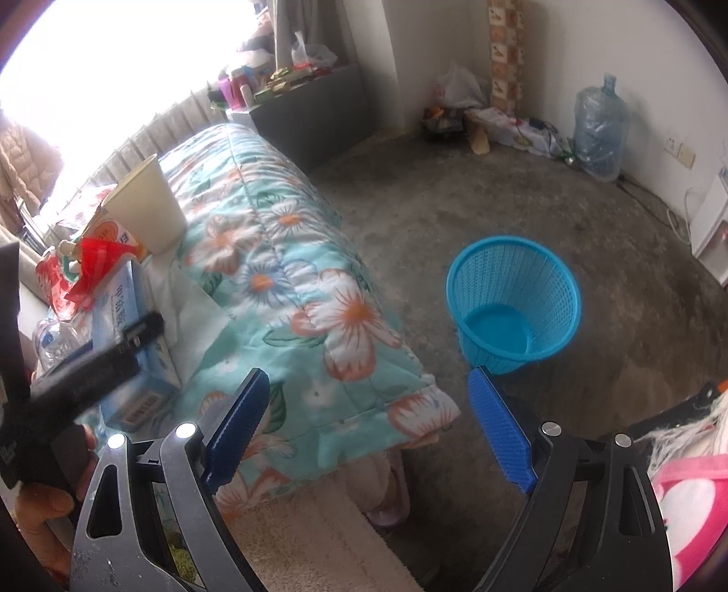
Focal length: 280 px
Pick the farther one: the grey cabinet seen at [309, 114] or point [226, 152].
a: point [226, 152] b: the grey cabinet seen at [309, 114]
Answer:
b
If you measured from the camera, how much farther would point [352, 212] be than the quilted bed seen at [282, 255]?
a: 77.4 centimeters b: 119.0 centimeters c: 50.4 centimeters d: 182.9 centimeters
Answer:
a
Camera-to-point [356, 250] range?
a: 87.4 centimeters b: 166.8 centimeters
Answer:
a
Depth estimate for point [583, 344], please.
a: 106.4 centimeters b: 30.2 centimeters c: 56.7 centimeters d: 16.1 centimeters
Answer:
c
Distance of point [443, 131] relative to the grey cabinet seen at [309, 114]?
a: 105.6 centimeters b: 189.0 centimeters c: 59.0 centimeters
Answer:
c
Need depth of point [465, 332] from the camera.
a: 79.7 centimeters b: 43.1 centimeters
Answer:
b
